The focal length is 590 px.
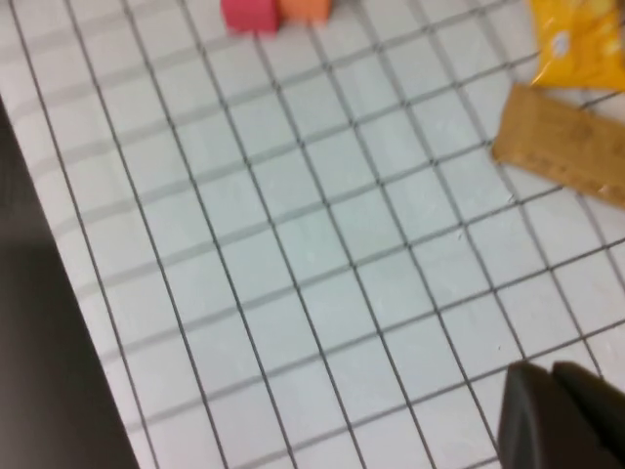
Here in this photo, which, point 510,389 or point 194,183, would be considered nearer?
point 510,389

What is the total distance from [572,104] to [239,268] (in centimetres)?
25.7

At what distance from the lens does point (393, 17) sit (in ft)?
1.424

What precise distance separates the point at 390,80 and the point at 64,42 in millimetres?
238

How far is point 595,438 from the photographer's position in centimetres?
8.7

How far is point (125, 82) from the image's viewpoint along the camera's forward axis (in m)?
0.428

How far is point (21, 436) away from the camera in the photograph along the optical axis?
0.441 m

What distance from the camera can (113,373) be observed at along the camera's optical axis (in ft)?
1.275

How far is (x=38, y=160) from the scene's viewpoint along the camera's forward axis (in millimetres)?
419

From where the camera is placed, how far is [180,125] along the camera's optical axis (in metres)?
0.420

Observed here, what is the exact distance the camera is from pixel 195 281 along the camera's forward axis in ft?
1.306

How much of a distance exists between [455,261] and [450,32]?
16.8 centimetres

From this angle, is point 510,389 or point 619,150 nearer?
point 510,389

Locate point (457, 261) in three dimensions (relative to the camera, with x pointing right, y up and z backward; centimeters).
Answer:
(9.8, -0.9, -39.4)

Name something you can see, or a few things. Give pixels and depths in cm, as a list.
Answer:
- brown packet [565,151]: 39.1 cm

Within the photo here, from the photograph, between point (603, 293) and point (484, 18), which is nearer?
point (603, 293)

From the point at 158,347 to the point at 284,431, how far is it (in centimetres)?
9.9

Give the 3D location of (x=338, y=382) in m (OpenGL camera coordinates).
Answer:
(0.018, -0.087, -0.382)
